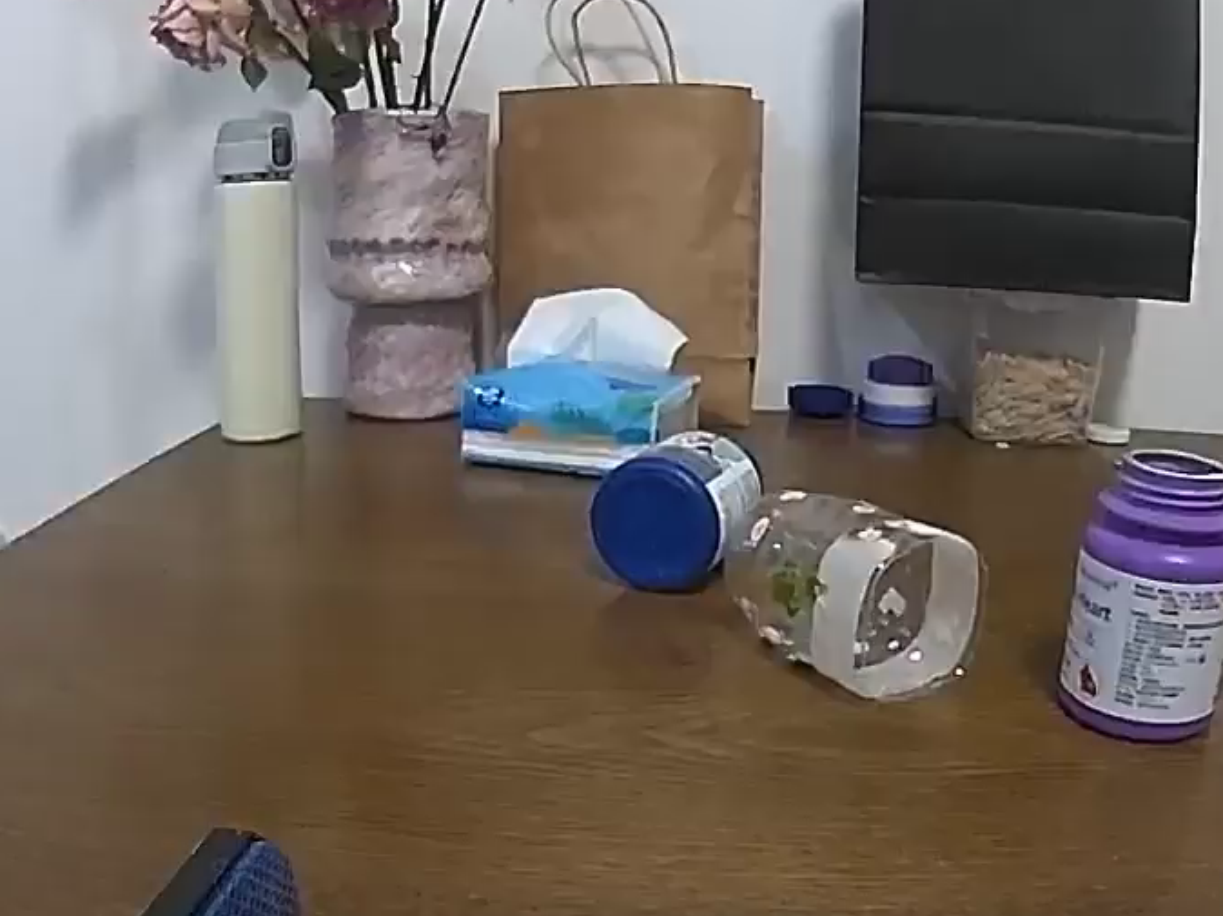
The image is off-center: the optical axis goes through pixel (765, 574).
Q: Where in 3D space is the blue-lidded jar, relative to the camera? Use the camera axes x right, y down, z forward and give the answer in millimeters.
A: (-41, -1, 497)
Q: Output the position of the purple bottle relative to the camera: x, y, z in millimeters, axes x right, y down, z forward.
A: (134, 30, 376)
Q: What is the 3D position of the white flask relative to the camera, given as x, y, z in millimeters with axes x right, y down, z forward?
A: (-354, -158, 714)
